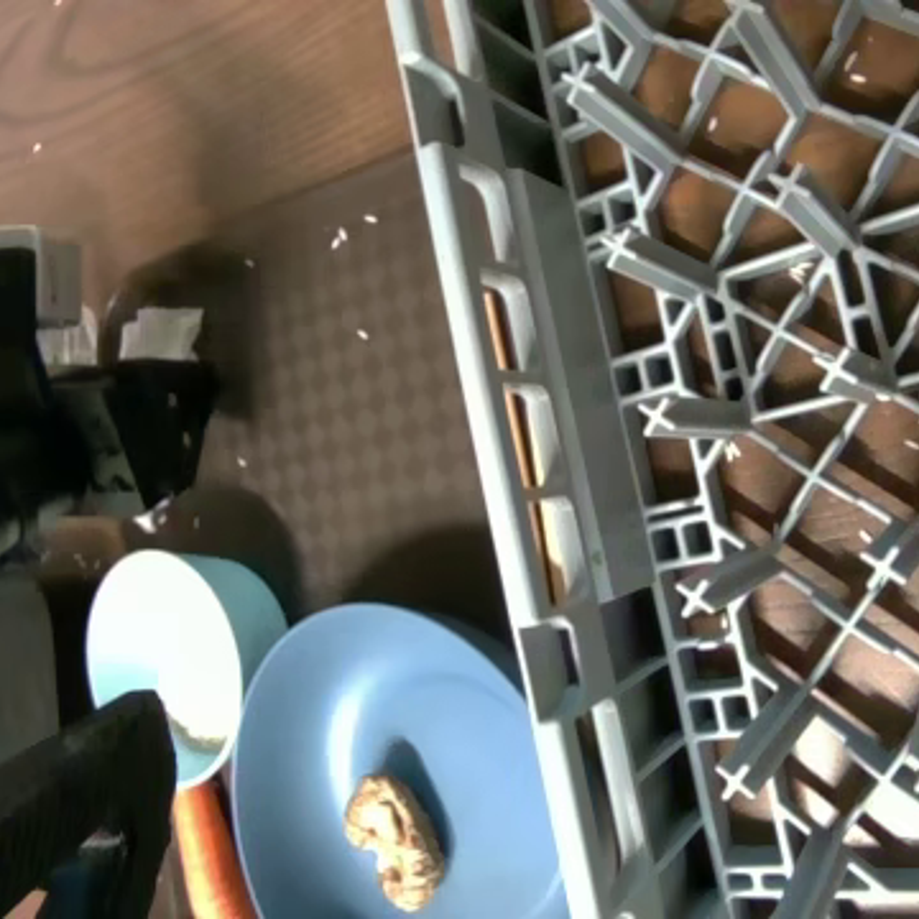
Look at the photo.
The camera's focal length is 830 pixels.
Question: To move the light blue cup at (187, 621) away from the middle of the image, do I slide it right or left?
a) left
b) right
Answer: a

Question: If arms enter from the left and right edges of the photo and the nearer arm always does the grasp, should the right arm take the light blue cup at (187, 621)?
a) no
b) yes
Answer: a

